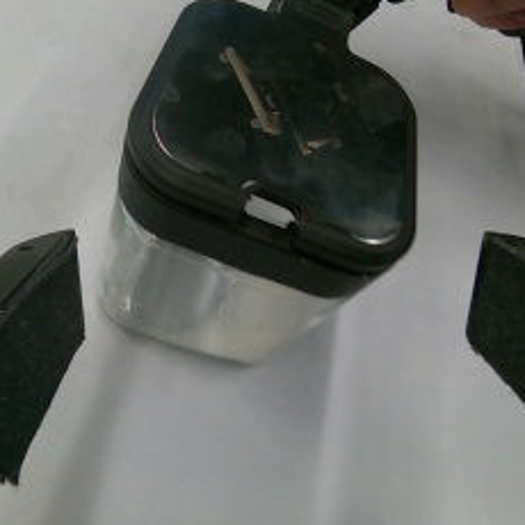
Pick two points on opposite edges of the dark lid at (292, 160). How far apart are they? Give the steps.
Physical span ~ 7.4 cm
Edge pixels: (146, 87), (413, 221)
Span in the image = sqrt((413 - 146)**2 + (221 - 87)**2) = 299 px
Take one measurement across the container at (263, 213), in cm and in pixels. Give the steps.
Physical span ~ 7.2 cm
Edge pixels: (125, 146), (411, 241)
Span in the image = sqrt((411 - 125)**2 + (241 - 146)**2) = 301 px
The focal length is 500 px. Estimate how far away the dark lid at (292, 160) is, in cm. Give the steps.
Distance from the camera = focal length * physical span / span in the image = 500 * 7.4 / 299 = 12.4 cm
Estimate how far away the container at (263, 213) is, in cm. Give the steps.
Distance from the camera = focal length * physical span / span in the image = 500 * 7.2 / 301 = 12.0 cm
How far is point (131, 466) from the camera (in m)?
0.16
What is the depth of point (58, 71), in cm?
22.5
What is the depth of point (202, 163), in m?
0.11
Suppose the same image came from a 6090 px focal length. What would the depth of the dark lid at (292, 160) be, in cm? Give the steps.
Distance from the camera = focal length * physical span / span in the image = 6090 * 7.4 / 299 = 150.7 cm
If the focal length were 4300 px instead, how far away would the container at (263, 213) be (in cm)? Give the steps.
Distance from the camera = focal length * physical span / span in the image = 4300 * 7.2 / 301 = 102.9 cm
